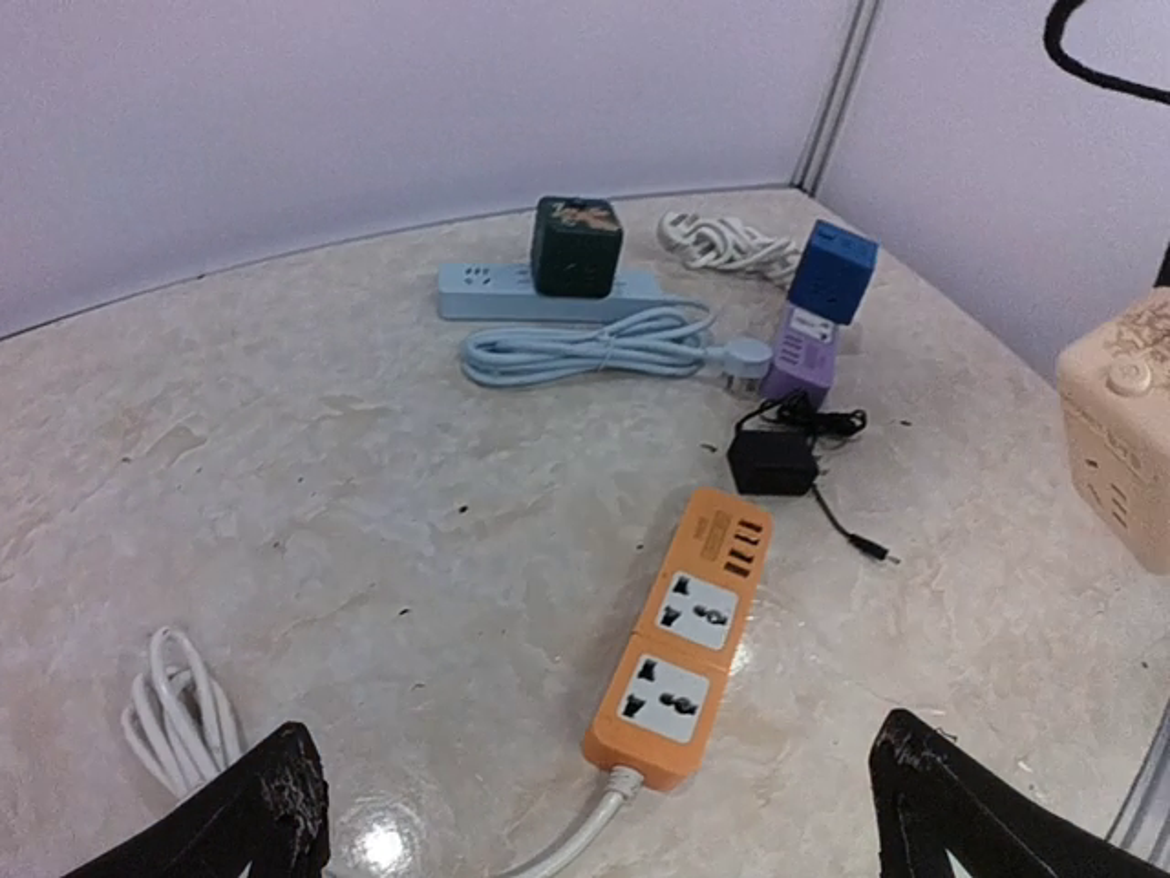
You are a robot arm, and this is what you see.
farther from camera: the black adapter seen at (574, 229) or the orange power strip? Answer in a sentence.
Of the black adapter seen at (574, 229) and the orange power strip, the more remote from the camera is the black adapter.
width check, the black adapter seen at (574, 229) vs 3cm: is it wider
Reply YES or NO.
YES
